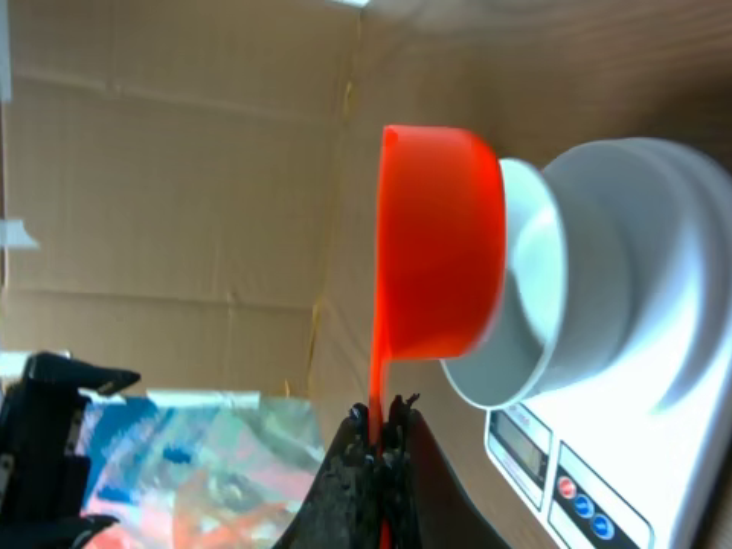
For point column 536, row 307 versus point column 221, row 52, closer to the camera is point column 536, row 307.
Depth comparison of point column 699, row 513 and point column 426, row 449: the farther is point column 699, row 513.
The distance from the camera to point column 424, row 73 comes out to 58 cm.
The camera is separated from point column 705, row 163 by 21 cm.
The distance from the camera to point column 639, row 38 is 27 cm.
